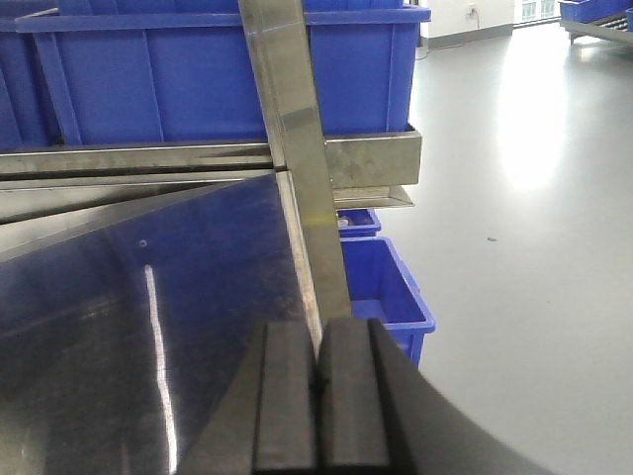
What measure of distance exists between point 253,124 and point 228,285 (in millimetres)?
277

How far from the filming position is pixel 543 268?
1.418m

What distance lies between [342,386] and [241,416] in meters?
0.020

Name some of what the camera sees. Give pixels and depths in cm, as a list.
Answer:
- blue crates [199, 80]: 57.8 cm

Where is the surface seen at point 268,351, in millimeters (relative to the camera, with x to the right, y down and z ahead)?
(-10, 27, 102)

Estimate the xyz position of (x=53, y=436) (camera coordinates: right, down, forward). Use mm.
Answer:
(-147, 120, 277)

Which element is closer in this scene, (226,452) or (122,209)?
(226,452)

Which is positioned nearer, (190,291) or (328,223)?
(190,291)

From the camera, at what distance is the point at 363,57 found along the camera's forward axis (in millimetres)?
578

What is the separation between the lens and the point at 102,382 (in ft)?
1.011

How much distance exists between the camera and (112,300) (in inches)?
15.39

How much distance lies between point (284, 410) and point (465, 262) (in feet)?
4.893

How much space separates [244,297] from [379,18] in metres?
0.361

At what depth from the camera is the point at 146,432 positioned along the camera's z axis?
27.2 centimetres

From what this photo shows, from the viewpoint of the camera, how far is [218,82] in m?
0.579

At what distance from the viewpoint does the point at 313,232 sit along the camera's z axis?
592 mm

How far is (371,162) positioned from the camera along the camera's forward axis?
613 mm

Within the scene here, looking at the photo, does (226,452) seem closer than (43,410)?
Yes
